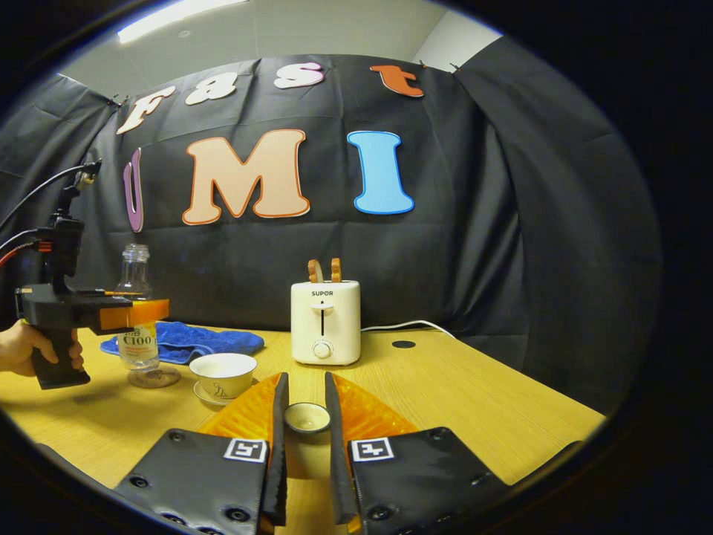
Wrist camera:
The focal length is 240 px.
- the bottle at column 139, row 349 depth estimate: 6.8 inches.
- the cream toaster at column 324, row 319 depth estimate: 15.6 inches.
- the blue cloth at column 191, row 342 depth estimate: 13.7 inches.
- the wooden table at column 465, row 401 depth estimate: 9.9 inches.
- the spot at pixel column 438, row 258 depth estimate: 24.9 inches.
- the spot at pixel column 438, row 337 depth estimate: 22.9 inches.
